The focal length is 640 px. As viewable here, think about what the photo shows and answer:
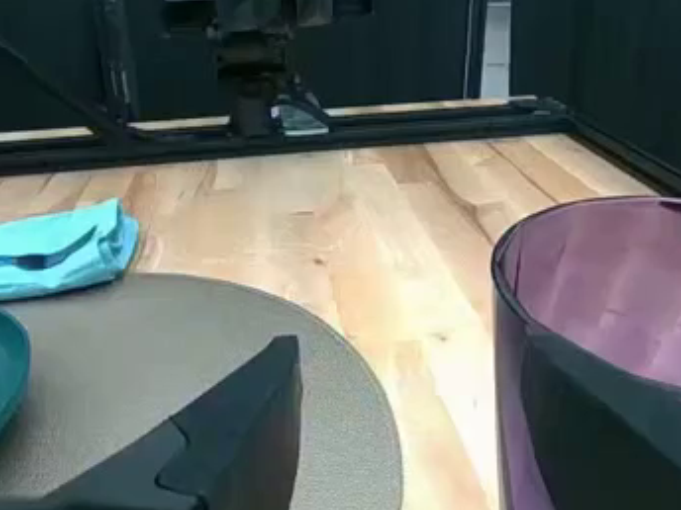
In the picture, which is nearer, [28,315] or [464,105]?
[28,315]

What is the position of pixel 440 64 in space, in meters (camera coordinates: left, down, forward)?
(-0.252, -0.480, 1.607)

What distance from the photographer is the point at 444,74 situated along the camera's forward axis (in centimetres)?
162.0

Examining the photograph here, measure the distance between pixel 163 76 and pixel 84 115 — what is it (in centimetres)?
82.4

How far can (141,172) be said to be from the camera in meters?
0.696

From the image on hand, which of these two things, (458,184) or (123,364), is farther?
(458,184)

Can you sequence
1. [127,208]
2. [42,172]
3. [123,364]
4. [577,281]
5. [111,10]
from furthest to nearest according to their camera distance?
[111,10] > [42,172] > [127,208] > [123,364] > [577,281]

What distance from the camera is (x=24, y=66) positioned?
0.663 meters

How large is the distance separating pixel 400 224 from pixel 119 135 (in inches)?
14.33

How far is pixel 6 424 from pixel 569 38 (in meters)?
1.571

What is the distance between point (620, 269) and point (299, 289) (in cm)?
30.1

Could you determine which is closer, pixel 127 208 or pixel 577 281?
pixel 577 281

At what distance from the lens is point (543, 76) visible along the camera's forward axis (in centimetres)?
161.1

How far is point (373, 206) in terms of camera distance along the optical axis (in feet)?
1.926

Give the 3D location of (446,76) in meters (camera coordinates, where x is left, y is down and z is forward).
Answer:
(-0.269, -0.455, 1.623)

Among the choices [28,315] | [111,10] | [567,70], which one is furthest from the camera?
[567,70]

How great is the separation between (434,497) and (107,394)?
189mm

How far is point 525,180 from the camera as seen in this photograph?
62.9 cm

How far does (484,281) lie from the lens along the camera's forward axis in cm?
45.8

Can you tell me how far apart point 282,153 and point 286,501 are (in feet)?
2.170

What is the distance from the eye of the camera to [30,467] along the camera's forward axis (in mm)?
312

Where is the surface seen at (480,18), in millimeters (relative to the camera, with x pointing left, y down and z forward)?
(-344, -582, 1568)

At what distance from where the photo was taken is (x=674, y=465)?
0.064 m
